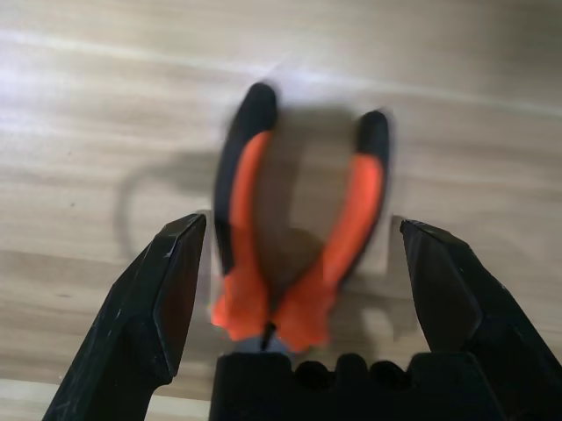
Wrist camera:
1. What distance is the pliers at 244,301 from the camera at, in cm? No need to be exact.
13 cm
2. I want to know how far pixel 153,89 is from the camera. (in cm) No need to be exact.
13 cm
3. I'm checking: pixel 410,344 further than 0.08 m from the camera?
Yes
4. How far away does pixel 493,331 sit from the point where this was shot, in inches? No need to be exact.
3 in
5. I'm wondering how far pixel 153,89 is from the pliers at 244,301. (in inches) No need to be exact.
3 in
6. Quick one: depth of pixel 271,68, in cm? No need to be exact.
13 cm
